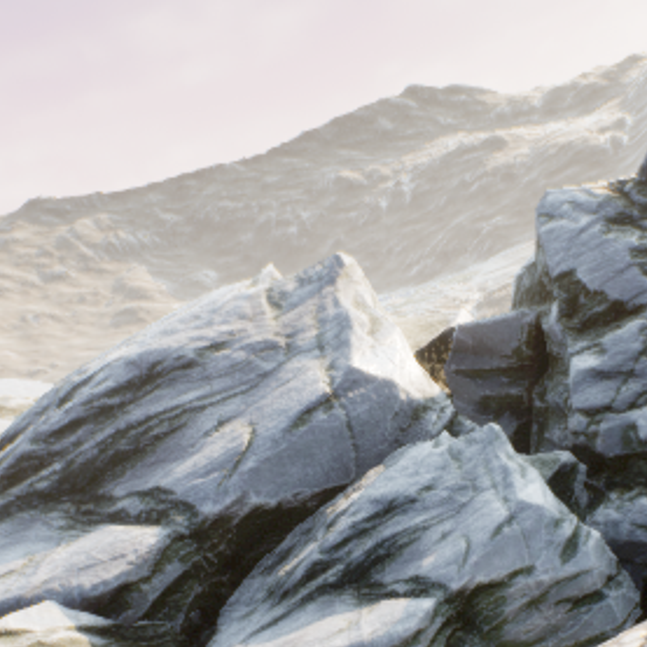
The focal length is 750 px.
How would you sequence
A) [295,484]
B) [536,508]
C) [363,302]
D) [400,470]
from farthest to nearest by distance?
[363,302]
[295,484]
[400,470]
[536,508]

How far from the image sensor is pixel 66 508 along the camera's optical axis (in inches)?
727

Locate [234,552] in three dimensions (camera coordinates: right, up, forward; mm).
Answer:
(-1791, -4786, 15120)

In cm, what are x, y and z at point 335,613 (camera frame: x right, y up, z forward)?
(19, -464, 1133)

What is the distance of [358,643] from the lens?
9.82 meters

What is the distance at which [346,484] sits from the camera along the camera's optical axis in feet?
49.8

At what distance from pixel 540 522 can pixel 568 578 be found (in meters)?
0.96

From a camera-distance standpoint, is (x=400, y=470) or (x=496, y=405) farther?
(x=496, y=405)

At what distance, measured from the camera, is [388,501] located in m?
12.9

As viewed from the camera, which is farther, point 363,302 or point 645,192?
point 363,302

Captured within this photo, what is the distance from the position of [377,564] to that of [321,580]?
1.03 m

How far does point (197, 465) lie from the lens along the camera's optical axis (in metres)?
16.3

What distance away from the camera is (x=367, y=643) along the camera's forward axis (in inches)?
384

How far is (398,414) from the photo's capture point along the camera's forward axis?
631 inches

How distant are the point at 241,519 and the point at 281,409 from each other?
9.04ft

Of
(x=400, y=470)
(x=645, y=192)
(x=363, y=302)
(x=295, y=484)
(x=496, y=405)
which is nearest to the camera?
(x=400, y=470)

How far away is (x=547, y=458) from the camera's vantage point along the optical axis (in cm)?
1375

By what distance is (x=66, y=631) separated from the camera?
41.4 ft

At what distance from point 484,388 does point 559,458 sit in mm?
5664

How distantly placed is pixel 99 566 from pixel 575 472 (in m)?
9.09

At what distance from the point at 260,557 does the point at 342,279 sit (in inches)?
341

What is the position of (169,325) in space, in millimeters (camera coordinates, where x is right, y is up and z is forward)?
(-4373, -319, 23094)
